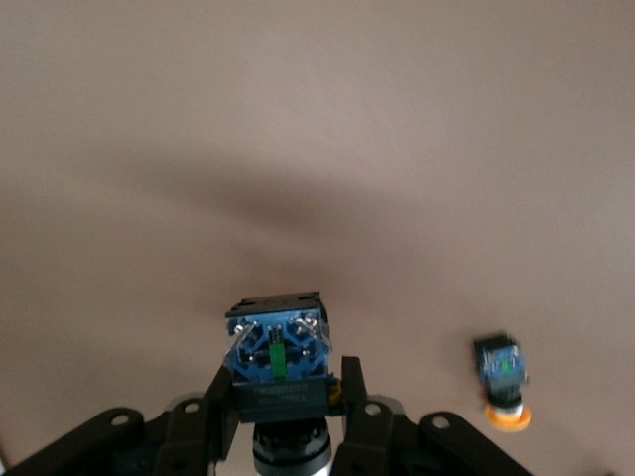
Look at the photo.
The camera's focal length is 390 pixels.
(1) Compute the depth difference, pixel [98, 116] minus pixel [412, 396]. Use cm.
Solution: -6.7 centimeters
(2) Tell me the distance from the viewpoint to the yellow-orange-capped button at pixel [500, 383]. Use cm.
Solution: 34.3 centimeters
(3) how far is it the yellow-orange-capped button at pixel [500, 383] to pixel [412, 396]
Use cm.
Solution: 8.2 centimeters
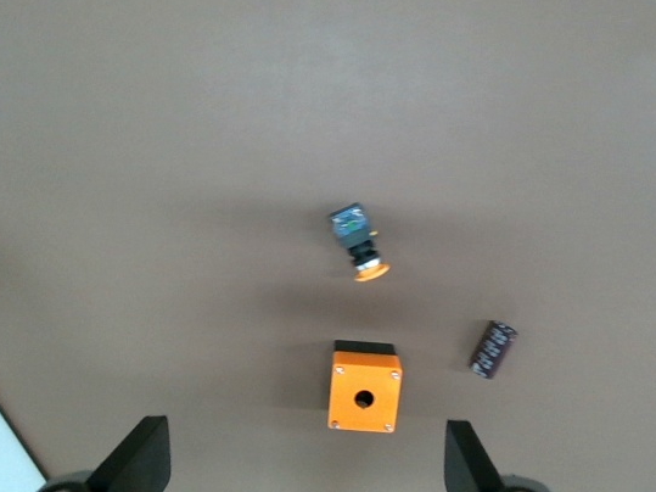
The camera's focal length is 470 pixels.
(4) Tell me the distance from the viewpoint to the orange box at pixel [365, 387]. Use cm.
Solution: 49.5 centimeters
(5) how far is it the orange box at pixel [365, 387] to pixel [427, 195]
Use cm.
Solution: 21.6 centimeters
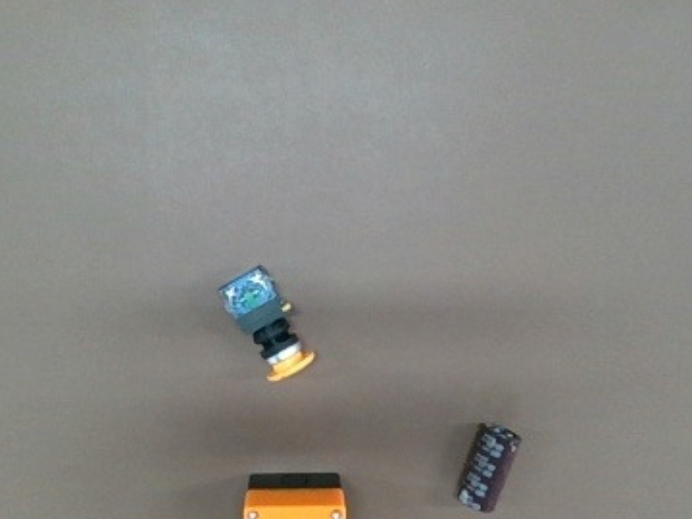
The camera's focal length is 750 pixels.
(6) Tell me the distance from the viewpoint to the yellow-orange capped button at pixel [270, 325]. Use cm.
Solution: 52.6 centimeters
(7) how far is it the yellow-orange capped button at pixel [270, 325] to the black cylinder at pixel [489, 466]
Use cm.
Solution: 19.4 centimeters
